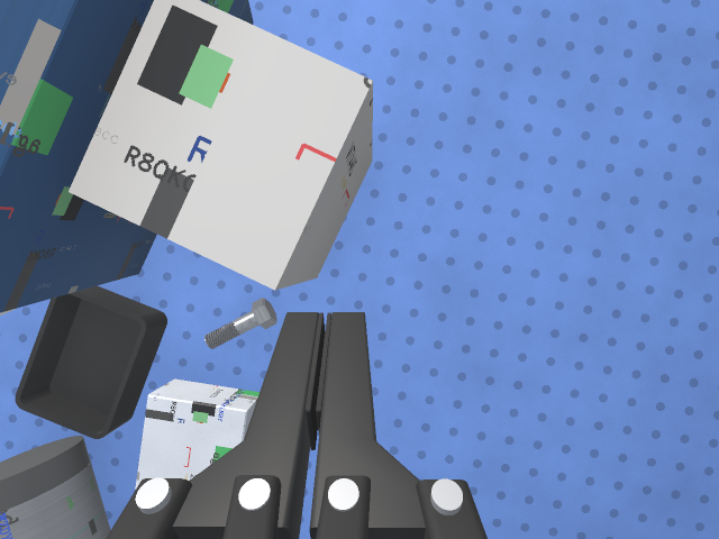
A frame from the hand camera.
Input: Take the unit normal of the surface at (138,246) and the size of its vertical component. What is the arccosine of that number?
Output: ~79°.
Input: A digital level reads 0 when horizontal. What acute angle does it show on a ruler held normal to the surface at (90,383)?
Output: ~90°.
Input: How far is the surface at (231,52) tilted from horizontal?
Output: ~0°.
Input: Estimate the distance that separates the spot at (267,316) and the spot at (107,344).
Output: ~11 centimetres.
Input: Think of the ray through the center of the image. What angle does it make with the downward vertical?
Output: ~2°.
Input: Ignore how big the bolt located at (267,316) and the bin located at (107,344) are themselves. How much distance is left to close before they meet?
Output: ~3 centimetres.
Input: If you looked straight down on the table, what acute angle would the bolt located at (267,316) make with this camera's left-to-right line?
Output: ~27°.
